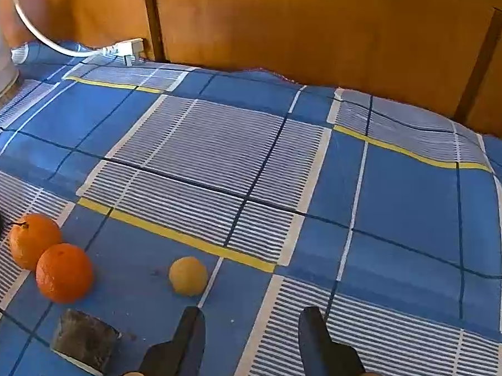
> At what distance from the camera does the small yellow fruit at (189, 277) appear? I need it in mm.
202 millimetres from the camera.
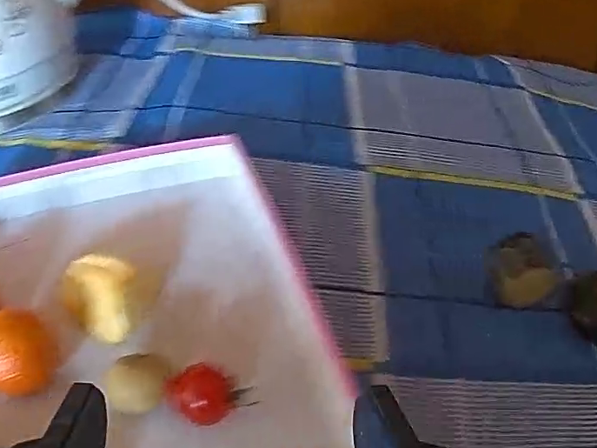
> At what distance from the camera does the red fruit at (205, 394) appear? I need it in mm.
207 millimetres from the camera.
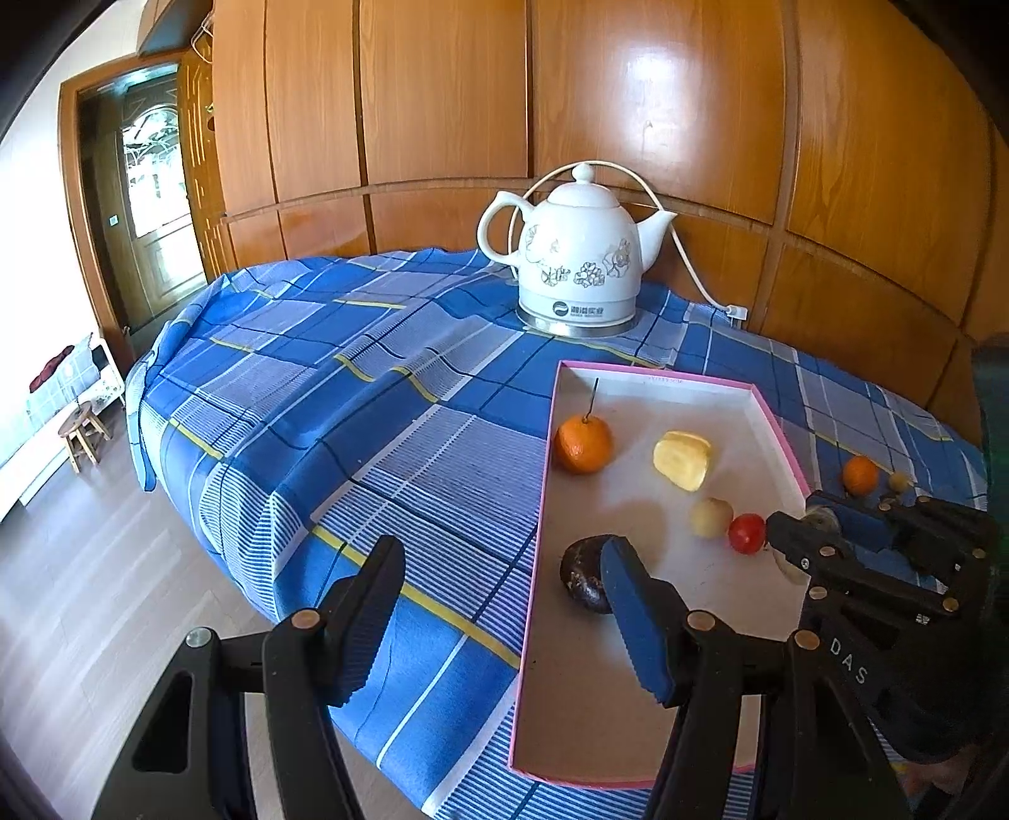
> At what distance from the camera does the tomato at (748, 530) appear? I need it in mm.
198 millimetres from the camera.
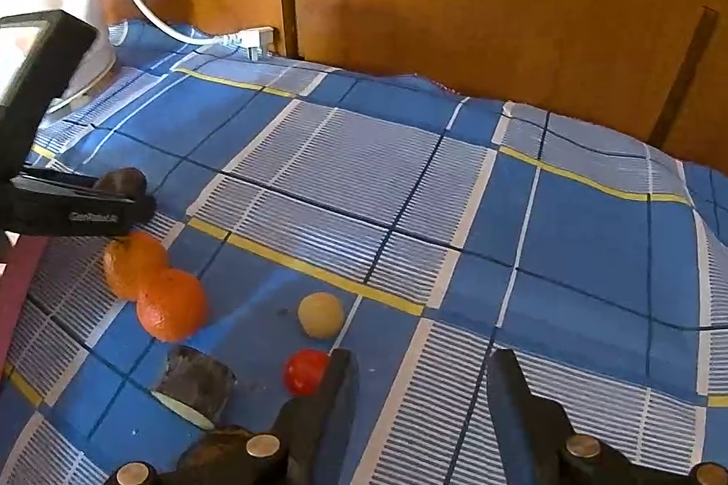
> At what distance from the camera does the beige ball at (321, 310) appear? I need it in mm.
221 millimetres from the camera.
